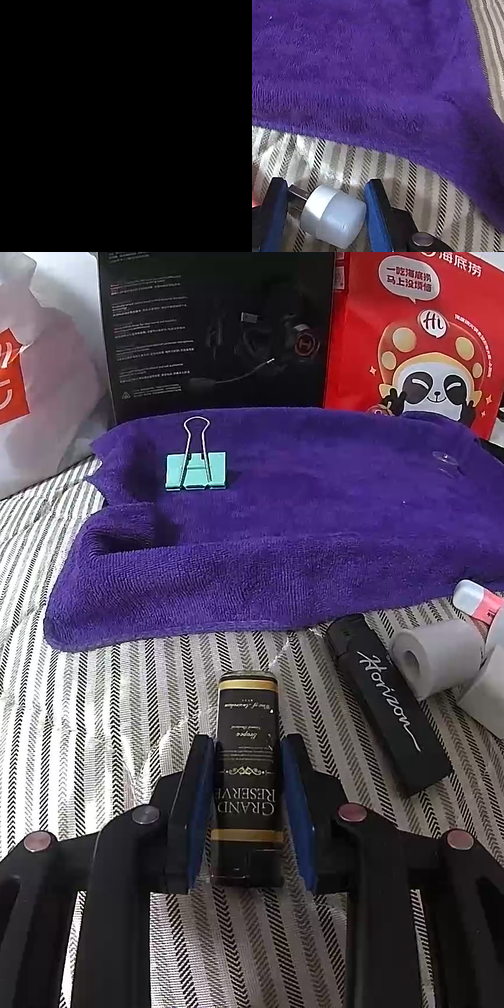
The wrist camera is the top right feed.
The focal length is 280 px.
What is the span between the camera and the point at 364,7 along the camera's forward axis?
194 mm

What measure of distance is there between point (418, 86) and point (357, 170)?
0.061m

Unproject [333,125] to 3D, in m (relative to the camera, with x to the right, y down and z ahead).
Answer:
(-0.020, 0.000, 0.126)

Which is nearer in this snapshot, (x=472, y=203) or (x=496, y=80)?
(x=472, y=203)

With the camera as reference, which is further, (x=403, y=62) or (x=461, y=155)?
(x=403, y=62)

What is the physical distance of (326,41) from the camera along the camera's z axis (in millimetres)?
175

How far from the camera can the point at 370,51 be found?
0.172m

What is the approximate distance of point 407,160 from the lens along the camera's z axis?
0.140 meters

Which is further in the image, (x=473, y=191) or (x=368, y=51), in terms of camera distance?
(x=368, y=51)

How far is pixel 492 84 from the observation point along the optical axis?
17.2 centimetres

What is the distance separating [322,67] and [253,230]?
0.111 m

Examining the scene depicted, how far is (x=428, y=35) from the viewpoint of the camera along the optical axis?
0.597 feet

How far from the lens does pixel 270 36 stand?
0.176m

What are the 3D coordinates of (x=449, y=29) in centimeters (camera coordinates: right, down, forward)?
(4.5, -5.8, 15.8)

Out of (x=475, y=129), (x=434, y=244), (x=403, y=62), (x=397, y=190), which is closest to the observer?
(x=434, y=244)

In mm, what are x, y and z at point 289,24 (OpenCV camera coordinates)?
(-62, -74, 183)

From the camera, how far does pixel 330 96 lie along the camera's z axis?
0.112m

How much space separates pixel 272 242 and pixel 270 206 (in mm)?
15

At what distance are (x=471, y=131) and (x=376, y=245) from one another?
0.059 metres

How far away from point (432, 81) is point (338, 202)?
9.2cm

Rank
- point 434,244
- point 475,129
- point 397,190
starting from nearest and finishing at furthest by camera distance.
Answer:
point 434,244 → point 475,129 → point 397,190

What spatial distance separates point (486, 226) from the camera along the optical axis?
125 millimetres
